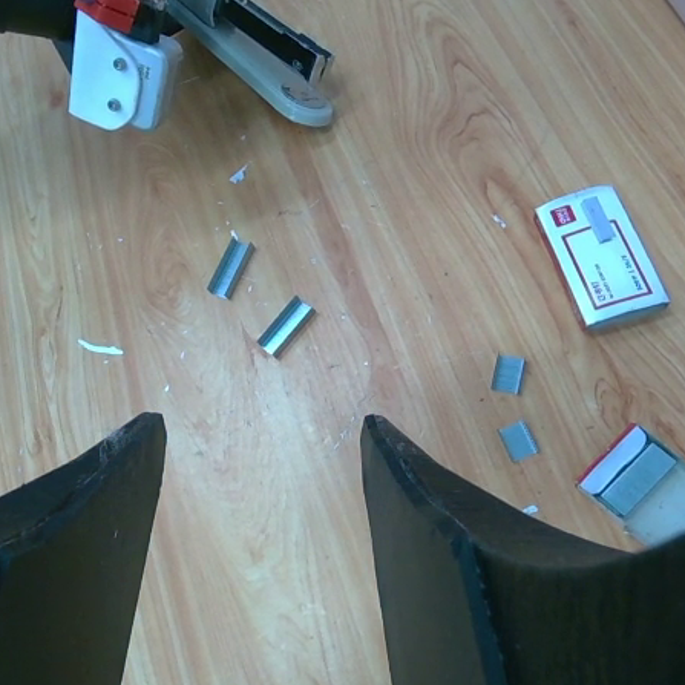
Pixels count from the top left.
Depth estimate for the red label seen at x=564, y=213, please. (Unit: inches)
Around 11.8 in.

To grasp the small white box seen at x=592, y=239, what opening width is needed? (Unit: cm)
About 4.0 cm, judging by the image.

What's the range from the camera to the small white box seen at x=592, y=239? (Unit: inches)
Looks like 11.5 in.

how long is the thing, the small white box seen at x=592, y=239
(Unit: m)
I'd say 0.070 m.

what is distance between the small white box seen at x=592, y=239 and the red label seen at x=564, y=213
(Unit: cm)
I'd say 2.0 cm.

